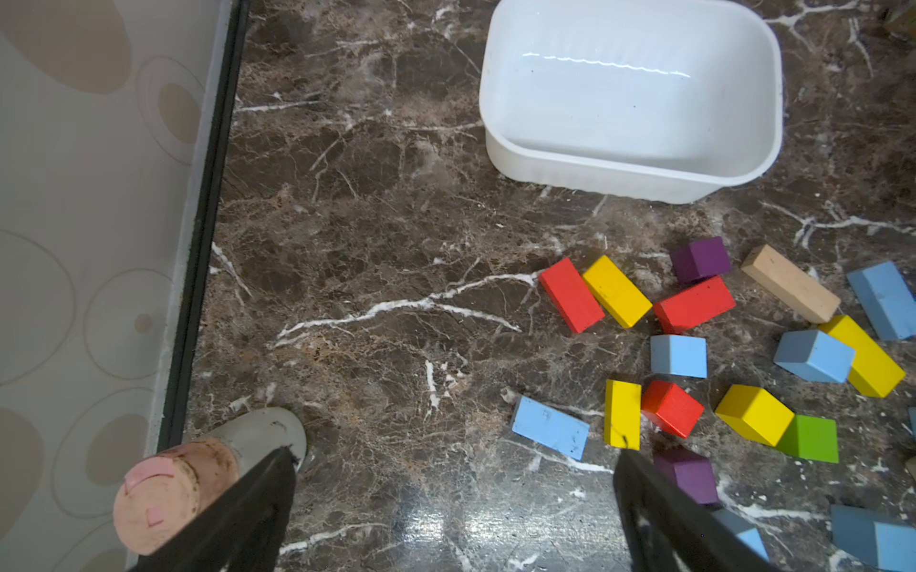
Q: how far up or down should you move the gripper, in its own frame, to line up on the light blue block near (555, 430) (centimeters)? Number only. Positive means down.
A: 13.4
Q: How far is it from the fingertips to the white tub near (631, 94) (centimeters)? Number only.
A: 38.2
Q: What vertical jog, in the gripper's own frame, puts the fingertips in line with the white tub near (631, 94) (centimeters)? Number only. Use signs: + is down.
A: -10.4
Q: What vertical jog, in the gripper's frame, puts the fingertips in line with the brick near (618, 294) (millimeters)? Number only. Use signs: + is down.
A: 48
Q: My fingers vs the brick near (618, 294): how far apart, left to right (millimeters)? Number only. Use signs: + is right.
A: 146
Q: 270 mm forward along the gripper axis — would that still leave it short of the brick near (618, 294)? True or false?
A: False
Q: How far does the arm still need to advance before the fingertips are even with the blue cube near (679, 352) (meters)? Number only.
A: 0.147
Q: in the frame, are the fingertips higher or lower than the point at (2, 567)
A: Higher
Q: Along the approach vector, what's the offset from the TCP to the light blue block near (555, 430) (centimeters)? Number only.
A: 12.5
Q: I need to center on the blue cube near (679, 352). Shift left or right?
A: right
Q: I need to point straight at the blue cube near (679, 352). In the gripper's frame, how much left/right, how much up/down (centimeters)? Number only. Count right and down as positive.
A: (18.3, 7.5)
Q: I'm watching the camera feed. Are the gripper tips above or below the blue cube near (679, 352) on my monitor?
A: Below
